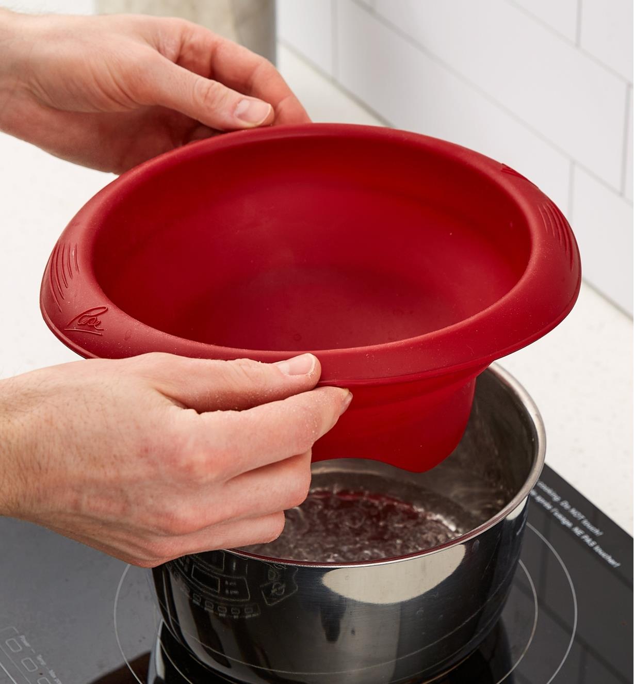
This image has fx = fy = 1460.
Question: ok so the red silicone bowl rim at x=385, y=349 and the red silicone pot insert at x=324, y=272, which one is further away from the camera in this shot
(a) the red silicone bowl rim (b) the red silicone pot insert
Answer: b

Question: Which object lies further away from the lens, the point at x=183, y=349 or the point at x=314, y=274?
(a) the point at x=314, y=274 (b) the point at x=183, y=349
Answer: a

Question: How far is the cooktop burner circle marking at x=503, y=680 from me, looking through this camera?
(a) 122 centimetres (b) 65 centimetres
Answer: b

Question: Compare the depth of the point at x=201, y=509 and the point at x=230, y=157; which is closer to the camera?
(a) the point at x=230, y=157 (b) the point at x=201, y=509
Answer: b

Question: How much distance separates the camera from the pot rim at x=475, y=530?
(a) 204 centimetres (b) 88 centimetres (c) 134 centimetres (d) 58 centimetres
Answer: d

